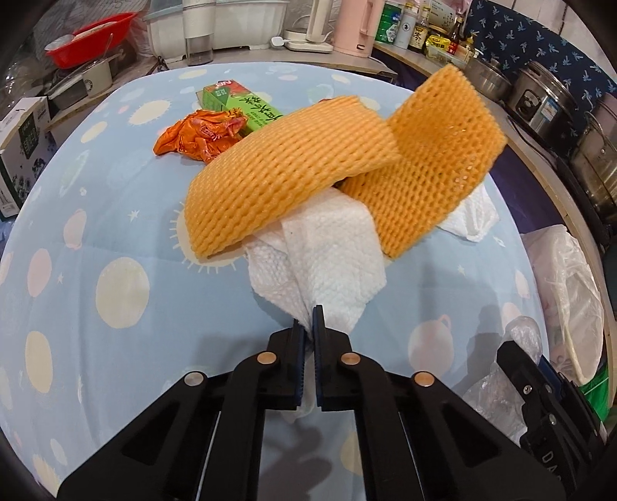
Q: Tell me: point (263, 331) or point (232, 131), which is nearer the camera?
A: Point (263, 331) sits closer.
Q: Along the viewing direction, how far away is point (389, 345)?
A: It's about 135 mm away.
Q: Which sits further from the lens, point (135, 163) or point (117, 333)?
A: Point (135, 163), it's more distant.
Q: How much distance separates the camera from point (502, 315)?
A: Point (502, 315) sits about 159 mm away.
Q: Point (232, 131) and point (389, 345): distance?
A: They're about 183 mm apart.
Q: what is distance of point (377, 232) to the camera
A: Its depth is about 161 mm.
